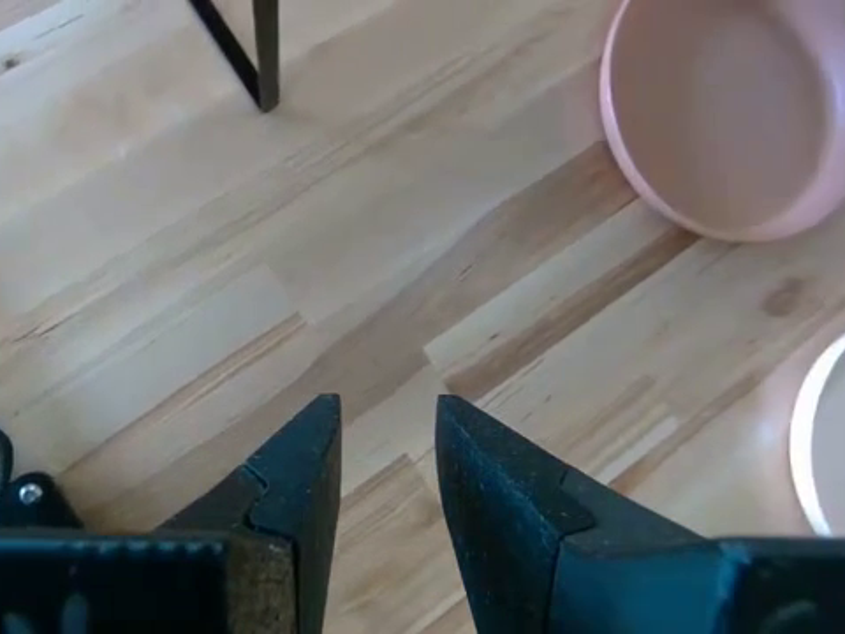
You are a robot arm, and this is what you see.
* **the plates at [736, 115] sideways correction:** Right: 0.247 meters.
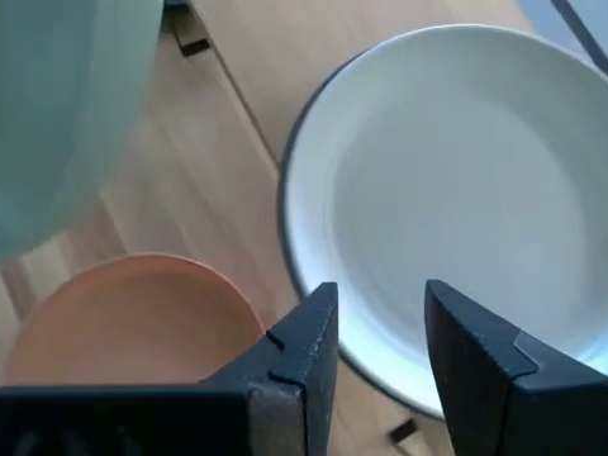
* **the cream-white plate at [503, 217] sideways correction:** Right: 0.073 meters.
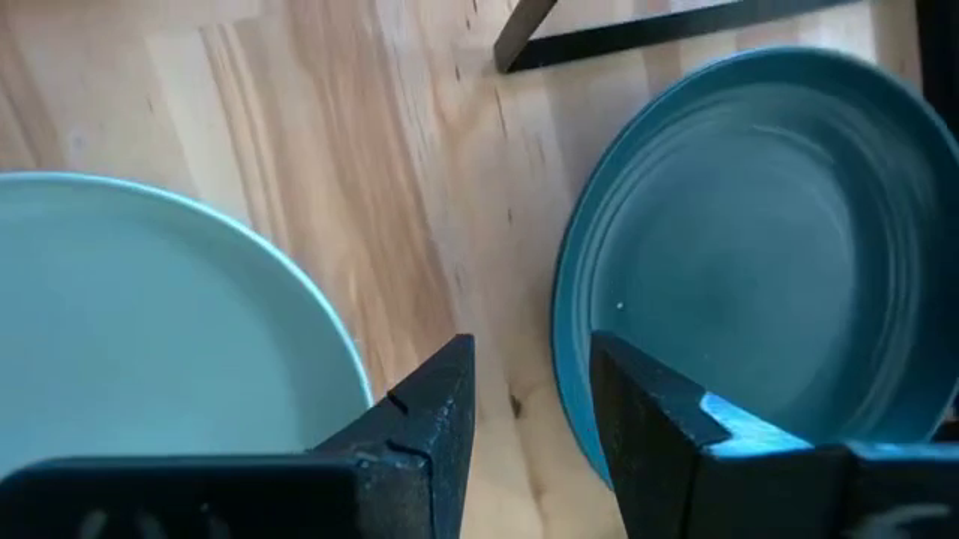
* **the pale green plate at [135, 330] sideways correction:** Left: 0.137 meters.
